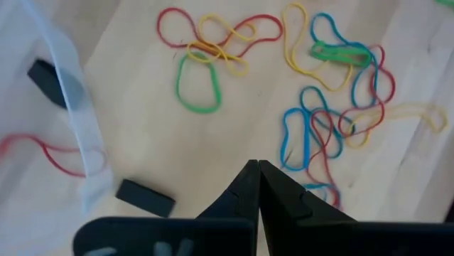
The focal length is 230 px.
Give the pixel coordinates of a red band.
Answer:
[45, 149]

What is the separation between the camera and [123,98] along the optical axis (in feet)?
0.79

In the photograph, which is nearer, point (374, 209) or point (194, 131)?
point (194, 131)

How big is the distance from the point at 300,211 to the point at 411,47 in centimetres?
33.3

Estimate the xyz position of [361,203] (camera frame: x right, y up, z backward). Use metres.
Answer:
(0.164, -0.092, -0.276)

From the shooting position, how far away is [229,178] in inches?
10.03

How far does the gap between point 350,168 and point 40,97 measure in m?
0.35

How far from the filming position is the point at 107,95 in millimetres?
239

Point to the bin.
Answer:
[75, 106]

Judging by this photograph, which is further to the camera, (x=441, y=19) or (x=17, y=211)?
(x=441, y=19)

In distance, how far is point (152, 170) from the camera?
24.4 cm

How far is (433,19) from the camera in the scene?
11.37 inches

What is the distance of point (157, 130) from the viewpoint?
9.64 inches

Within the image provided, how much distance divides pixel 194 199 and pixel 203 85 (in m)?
0.12

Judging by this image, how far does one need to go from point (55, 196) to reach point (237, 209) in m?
0.25

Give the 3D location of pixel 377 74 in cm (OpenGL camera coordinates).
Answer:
(18.5, 6.6, -27.8)

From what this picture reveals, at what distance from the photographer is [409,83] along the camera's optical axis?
284 mm

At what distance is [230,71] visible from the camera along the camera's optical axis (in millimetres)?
255
